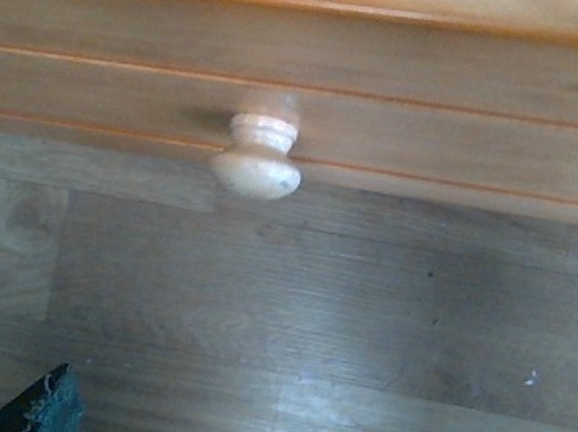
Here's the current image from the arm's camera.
1. what correction lines the end effector up with the knob located at (258, 151)? horizontal and vertical
I need it in mm.
left 15; up 1
2. How far must the end effector move forward until its tips are level with the knob located at (258, 151)? I need it in mm.
86
